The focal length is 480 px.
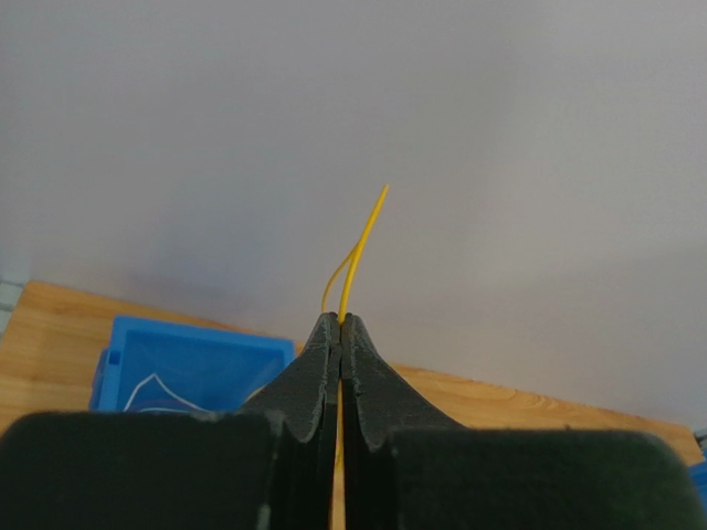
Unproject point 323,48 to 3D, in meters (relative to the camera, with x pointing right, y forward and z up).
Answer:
(-0.019, 0.302, 0.138)

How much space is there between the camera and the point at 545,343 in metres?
0.620

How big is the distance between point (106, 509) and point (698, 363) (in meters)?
0.851

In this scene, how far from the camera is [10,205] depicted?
388 millimetres

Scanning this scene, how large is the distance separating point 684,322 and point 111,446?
71.5cm

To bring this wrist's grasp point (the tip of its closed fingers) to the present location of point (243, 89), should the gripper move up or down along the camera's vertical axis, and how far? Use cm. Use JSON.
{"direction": "up", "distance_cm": 13.8}

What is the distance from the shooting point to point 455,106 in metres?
0.341

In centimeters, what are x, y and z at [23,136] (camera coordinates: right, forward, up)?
(-23.9, 33.8, 9.3)

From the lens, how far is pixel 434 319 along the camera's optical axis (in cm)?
56.1

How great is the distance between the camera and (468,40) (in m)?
0.305

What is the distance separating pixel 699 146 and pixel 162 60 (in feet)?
1.336

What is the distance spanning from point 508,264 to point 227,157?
29.5 centimetres

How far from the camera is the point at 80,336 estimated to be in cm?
45.4

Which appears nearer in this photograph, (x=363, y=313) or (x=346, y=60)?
(x=346, y=60)

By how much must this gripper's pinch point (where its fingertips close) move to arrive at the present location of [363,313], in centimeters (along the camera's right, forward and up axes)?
(1.6, 39.3, -3.5)

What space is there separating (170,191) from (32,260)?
6.81 inches

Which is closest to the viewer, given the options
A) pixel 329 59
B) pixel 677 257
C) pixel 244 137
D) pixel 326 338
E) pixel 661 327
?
pixel 326 338

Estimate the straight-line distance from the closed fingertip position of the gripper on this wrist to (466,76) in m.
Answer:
0.242

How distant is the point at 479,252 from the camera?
470mm

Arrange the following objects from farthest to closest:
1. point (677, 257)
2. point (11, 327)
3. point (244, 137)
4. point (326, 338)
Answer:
point (677, 257) → point (11, 327) → point (244, 137) → point (326, 338)

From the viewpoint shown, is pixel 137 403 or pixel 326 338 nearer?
pixel 326 338

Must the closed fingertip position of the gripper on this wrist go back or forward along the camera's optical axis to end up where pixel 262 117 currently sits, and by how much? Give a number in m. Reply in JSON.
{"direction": "forward", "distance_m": 0.189}

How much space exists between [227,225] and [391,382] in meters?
0.354

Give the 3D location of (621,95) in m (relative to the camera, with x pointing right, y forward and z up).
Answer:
(0.191, 0.342, 0.121)

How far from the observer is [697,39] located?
313 mm

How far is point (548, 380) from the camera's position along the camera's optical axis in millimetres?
707

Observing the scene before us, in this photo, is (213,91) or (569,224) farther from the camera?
(569,224)
